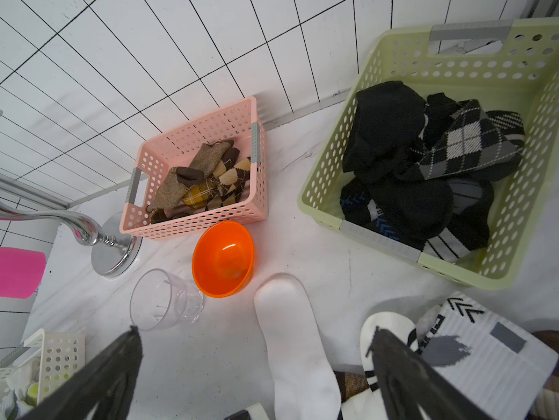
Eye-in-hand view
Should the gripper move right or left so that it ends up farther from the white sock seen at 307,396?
left
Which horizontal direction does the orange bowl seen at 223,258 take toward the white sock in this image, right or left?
right
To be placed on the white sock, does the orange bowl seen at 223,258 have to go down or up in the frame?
down
